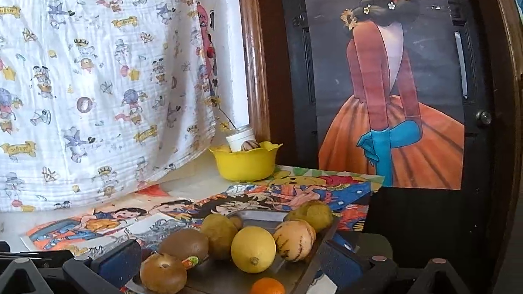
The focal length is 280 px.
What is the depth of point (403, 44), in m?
0.779
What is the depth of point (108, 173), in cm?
56.1
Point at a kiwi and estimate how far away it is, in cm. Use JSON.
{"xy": [183, 245], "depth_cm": 31.7}
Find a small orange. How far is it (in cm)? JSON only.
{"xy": [267, 293], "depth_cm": 24.2}
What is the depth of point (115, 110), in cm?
56.1
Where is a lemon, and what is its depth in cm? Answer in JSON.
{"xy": [253, 249], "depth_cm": 30.3}
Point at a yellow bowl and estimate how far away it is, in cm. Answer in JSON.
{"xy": [244, 161], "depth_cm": 75.0}
